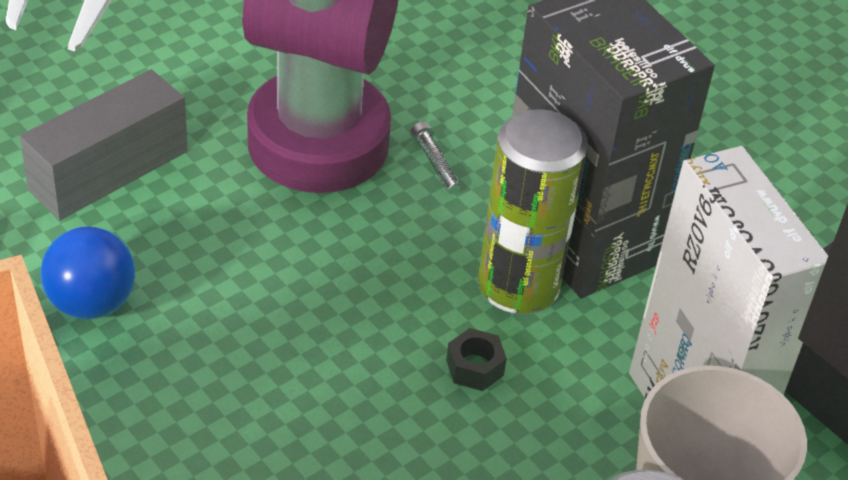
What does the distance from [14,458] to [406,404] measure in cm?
24.6

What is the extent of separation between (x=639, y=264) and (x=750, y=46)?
10.47 inches

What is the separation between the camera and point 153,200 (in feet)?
3.533

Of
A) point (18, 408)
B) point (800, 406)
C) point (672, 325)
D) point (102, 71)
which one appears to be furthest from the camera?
point (102, 71)

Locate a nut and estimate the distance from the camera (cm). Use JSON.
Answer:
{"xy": [481, 348], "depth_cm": 99.9}

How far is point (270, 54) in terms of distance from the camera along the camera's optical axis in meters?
1.188

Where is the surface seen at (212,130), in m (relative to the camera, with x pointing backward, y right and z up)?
(-1.128, -0.147, 0.076)

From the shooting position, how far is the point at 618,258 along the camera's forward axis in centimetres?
103.4

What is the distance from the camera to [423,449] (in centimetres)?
95.3

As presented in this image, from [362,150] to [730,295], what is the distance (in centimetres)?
31.1

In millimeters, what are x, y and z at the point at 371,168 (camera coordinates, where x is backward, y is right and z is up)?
(-1094, -35, 48)

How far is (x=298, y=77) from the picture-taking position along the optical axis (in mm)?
1045

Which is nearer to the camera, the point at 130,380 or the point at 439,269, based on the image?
the point at 130,380

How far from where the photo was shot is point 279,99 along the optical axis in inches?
42.39

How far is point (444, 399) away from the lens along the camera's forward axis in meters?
0.979

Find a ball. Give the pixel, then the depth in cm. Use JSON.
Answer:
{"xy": [87, 272], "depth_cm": 96.3}

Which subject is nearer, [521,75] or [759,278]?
[759,278]

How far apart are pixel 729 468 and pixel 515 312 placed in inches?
7.28

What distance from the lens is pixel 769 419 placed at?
0.864 meters
